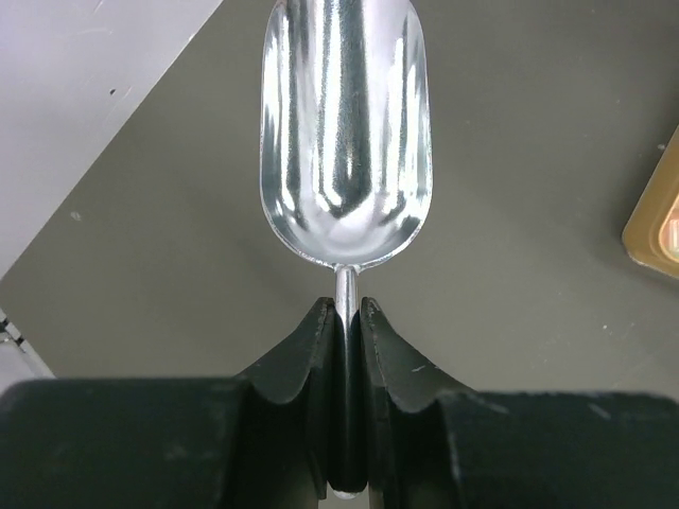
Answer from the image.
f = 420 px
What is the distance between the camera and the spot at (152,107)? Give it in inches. Around 17.1 inches.
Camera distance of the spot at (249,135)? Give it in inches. Around 16.2 inches.
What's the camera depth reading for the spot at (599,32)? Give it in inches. Around 13.6 inches.
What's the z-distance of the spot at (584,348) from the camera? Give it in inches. Around 13.9 inches.
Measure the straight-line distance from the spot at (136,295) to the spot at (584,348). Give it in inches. Around 17.2 inches.
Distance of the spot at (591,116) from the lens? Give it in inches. Around 13.7 inches.
